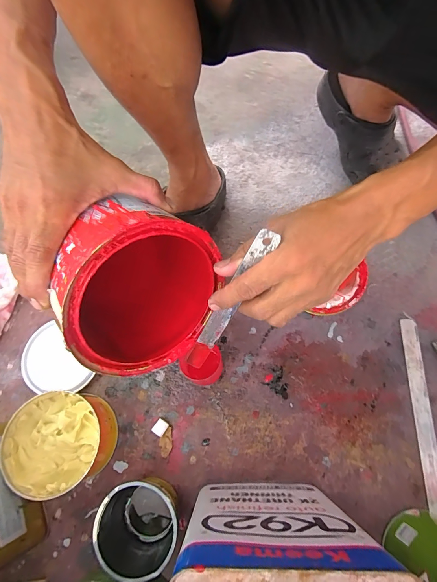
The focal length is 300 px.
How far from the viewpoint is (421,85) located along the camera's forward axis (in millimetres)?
349

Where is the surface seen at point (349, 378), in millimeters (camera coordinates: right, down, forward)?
(205, 136, 467)

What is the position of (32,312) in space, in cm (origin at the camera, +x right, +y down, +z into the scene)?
(-32.0, 3.7, 52.7)

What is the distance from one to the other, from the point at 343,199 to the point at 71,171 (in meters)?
0.231

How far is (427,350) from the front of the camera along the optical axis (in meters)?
0.482

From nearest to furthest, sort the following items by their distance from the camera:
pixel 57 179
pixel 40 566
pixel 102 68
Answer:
pixel 57 179
pixel 102 68
pixel 40 566

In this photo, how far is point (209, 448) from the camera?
438mm

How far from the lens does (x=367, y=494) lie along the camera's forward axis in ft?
1.349

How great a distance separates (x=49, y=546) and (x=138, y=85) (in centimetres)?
57.7

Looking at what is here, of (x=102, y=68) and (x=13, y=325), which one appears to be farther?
(x=13, y=325)

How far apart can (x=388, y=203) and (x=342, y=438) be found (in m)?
0.346

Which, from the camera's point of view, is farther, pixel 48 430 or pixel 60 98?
pixel 48 430

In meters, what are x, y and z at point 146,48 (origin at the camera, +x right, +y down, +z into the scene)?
(-0.061, -0.207, 0.263)

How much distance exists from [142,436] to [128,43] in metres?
0.465

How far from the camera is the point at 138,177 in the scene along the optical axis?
294 mm

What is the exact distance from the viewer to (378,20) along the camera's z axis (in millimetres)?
299

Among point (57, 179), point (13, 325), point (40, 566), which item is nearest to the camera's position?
point (57, 179)

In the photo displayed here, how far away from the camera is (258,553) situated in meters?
0.217

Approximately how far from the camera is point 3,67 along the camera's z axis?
25.6cm

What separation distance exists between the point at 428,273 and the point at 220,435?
1.452 feet

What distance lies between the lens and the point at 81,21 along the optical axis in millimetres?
236

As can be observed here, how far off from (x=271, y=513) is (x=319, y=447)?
6.73 inches

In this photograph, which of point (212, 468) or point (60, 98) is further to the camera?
point (212, 468)
